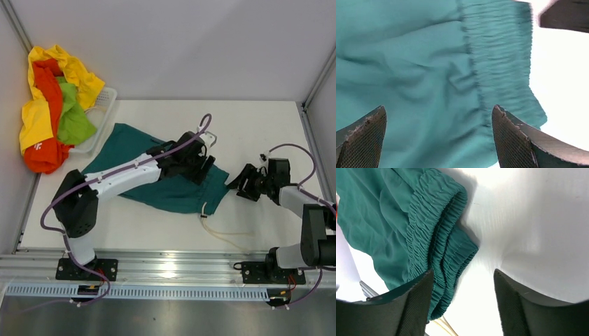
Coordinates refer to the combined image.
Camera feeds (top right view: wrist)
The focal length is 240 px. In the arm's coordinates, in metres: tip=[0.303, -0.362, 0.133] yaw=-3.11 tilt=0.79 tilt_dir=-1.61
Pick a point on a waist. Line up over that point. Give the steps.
Waist: at (494, 43)
Where the gripper would land: (429, 93)
Offset right in the image ≈ 0.065 m
Offset up in the image ≈ 0.050 m
Image right, in the arm's axes = (cos(yaw), sin(yaw)) = (cos(-3.11), sin(-3.11)) = (-1.000, -0.032)
Image up, in the arm's axes = (-sin(yaw), cos(yaw)) = (0.032, -1.000)
Move = offset right × image right + offset up × image up = 0.065 × (-1.000, -0.032) + 0.050 × (0.032, -1.000) = (-0.063, -0.052) m
New position = tip + move = (0.303, -0.362) + (-0.063, -0.052) = (0.240, -0.414) m
Length of the move = √((-0.063)² + (-0.052)²) = 0.082 m
Lined up to begin with (within 0.02 m)? 0.082 ≥ 0.02, so no
